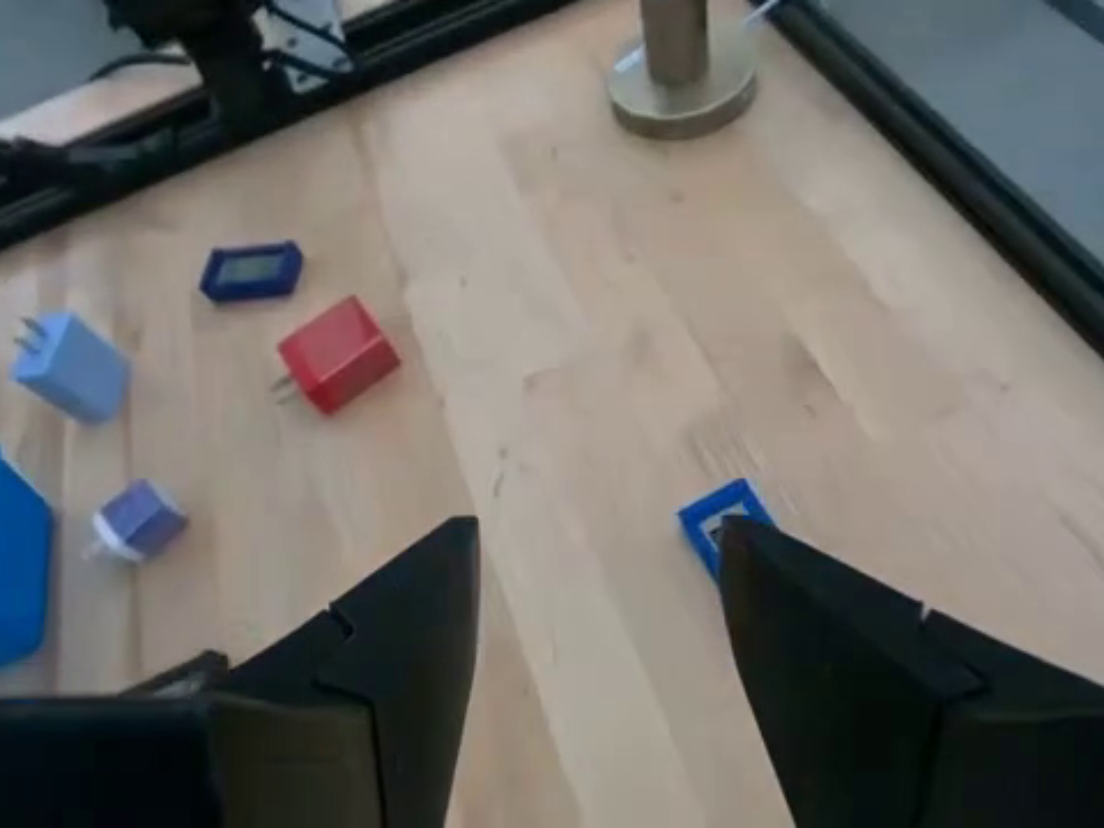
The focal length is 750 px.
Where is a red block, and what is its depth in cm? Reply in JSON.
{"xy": [341, 357], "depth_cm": 41.6}
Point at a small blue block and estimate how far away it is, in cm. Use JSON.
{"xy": [70, 366], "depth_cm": 44.0}
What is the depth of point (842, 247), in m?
0.409
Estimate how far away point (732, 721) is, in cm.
30.6
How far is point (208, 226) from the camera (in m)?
0.544
